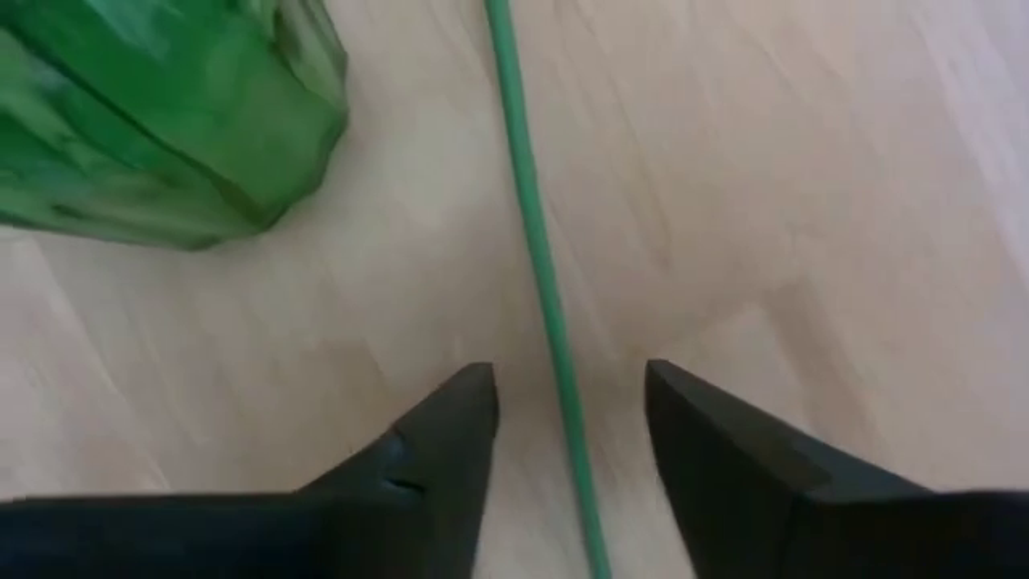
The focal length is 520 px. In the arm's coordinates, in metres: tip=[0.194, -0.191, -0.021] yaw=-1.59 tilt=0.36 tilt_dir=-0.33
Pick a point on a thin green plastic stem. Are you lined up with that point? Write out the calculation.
Thin green plastic stem: at (508, 50)
Where the gripper would land: (567, 380)
Offset right in the image ~ -0.014 m
Offset up in the image ~ 0.061 m
Image right, in the arm's axes = (cos(yaw), sin(yaw)) = (cos(-1.59), sin(-1.59)) = (-0.019, -1.000)
Image up, in the arm's axes = (-sin(yaw), cos(yaw)) = (1.000, -0.019)
Move = offset right * image right + offset up * image up = -0.014 * (-0.019, -1.000) + 0.061 * (1.000, -0.019) = (0.061, 0.013) m
Target = tip + move = (0.194, -0.191) + (0.061, 0.013) = (0.255, -0.178) m
Length of the move = sqrt(0.061**2 + 0.013**2) = 0.062 m
Lined up (within 0.02 m)? 0.062 >= 0.02, so no
